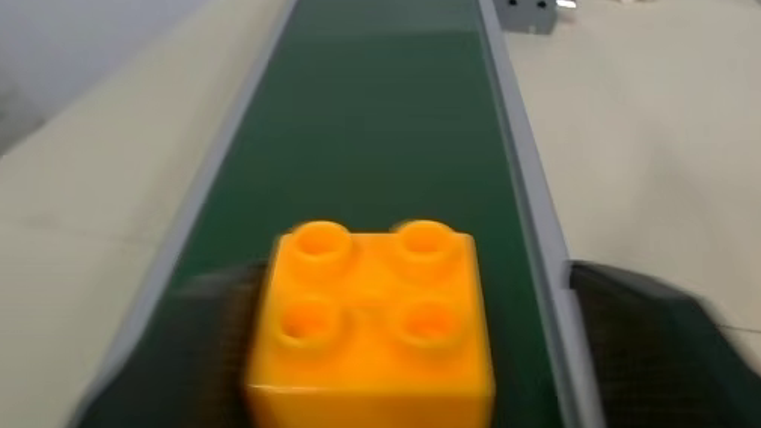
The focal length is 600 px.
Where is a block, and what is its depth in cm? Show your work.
Location: (372, 365)
Opposite edges: (250, 404), (492, 404)
Size in pixels = 492 - 250 = 242 px
Real size ~ 3.2 cm
Distance = focal length * real size / size in pixels = 600 * 3.2 / 242 = 7.9 cm
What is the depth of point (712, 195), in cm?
26.6
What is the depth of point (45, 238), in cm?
27.4
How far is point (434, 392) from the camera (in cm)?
7.5
